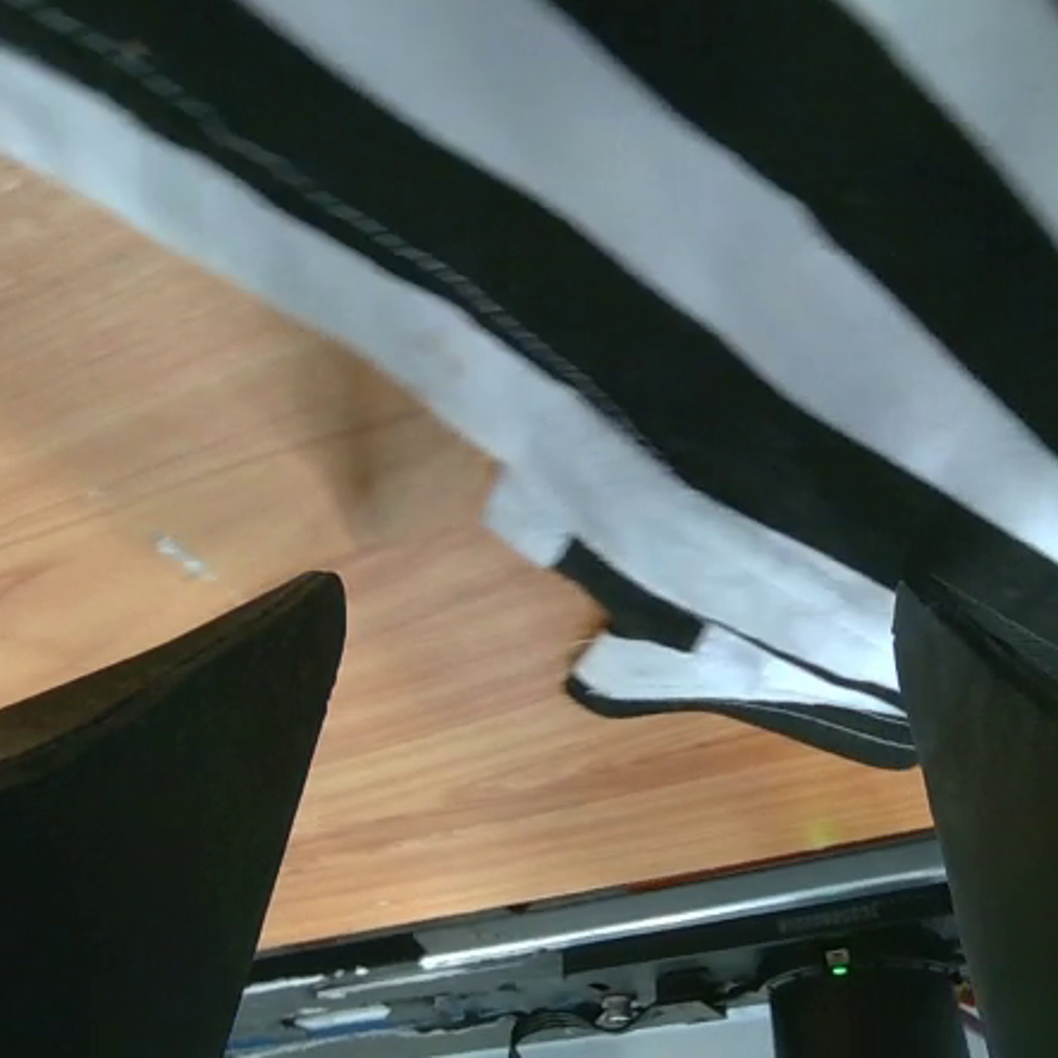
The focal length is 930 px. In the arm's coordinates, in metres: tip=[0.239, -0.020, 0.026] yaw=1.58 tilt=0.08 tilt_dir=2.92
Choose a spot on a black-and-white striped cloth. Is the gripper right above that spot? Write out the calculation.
Black-and-white striped cloth: at (822, 244)
Going straight down, the gripper lands at: (615, 576)
Offset right in the picture ≈ 0.027 m
Offset up in the picture ≈ 0.060 m
Picture right, in the arm's axes = (cos(yaw), sin(yaw)) = (cos(1.58), sin(1.58)) = (-0.009, 1.000)
Picture up, in the arm's axes = (-sin(yaw), cos(yaw)) = (-1.000, -0.009)
Move = offset right × picture right + offset up × picture up = 0.027 × (-0.009, 1.000) + 0.060 × (-1.000, -0.009) = (-0.060, 0.026) m
Target = tip + move = (0.239, -0.020) + (-0.060, 0.026) = (0.179, 0.006) m
Distance to move = √((-0.060)² + 0.026²) = 0.065 m
Lined up (within 0.02 m)? 0.065 ≥ 0.02, so no
